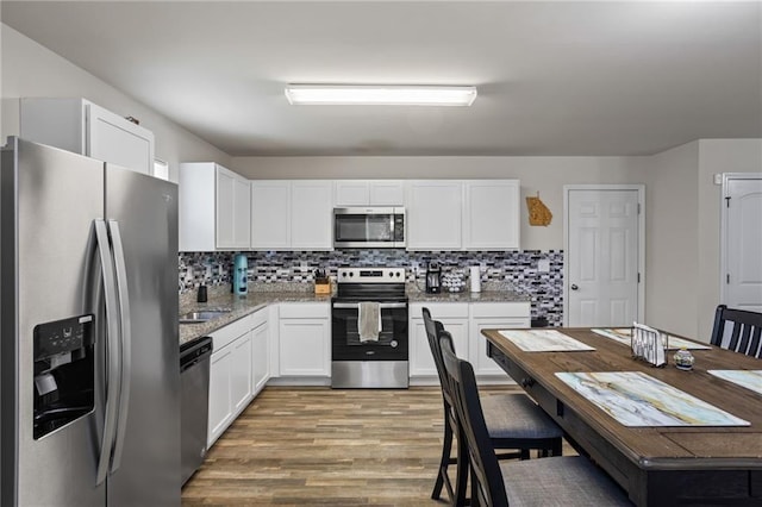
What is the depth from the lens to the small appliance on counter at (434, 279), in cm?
489.5
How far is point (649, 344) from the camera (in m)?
1.967
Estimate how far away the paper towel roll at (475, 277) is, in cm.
493.0
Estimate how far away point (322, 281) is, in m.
4.875
